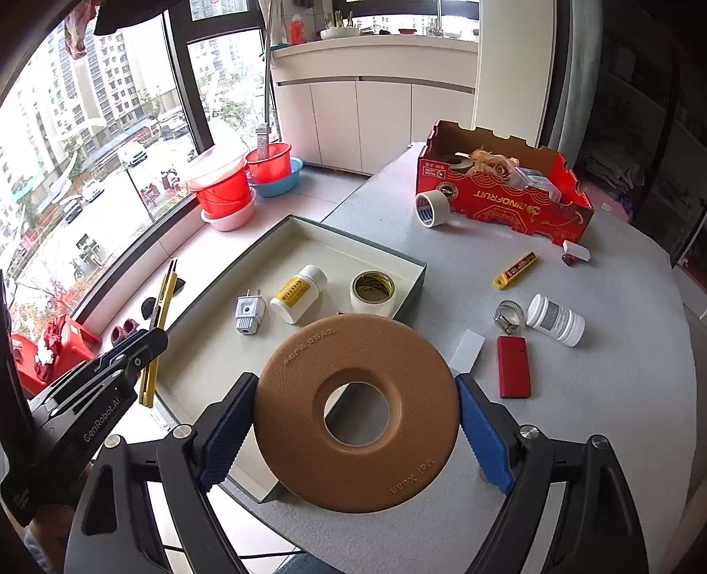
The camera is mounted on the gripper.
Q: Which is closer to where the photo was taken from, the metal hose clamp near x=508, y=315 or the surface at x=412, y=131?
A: The metal hose clamp near x=508, y=315
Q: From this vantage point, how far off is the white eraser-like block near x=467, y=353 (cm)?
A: 25.5 centimetres
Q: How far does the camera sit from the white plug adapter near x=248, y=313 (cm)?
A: 28.3 centimetres
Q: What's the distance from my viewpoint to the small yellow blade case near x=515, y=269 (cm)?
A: 31.9 centimetres
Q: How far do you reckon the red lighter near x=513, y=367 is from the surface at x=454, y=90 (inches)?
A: 44.7 inches
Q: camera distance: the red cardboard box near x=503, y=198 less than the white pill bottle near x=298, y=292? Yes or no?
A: No
